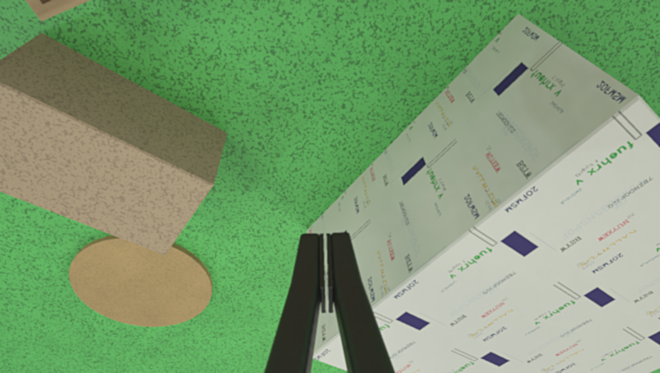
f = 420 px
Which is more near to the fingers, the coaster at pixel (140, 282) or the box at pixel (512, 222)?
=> The box.
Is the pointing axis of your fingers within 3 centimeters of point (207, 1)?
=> No.
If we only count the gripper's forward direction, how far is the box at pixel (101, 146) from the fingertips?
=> About 6.7 centimeters.
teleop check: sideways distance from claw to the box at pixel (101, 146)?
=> Left by 9.3 centimeters.
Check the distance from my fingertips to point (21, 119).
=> About 13.7 centimeters.
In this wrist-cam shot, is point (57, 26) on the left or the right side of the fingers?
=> Left.
